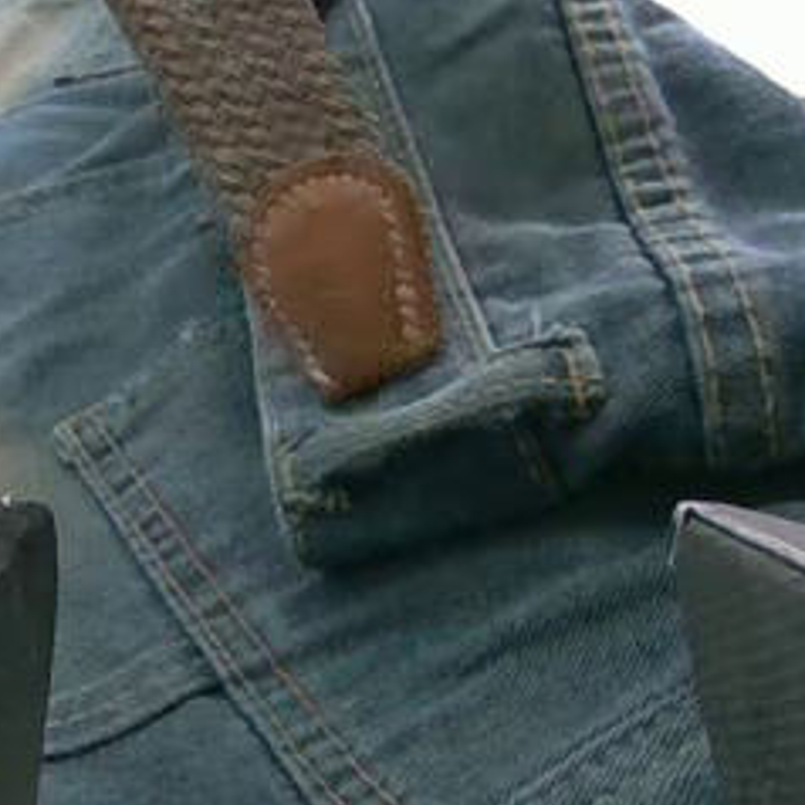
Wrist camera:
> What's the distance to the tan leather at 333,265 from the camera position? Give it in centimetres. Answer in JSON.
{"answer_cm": 23.5}
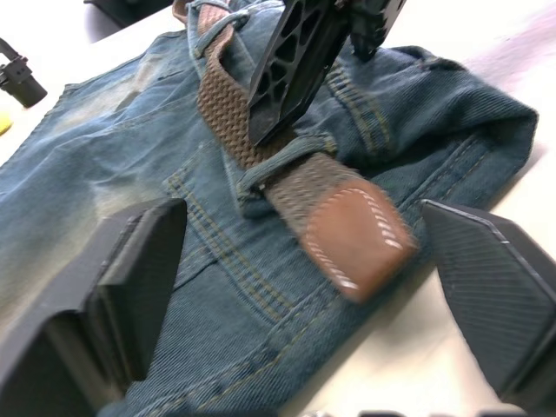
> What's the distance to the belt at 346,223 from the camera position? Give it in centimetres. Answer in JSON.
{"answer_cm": 12.3}
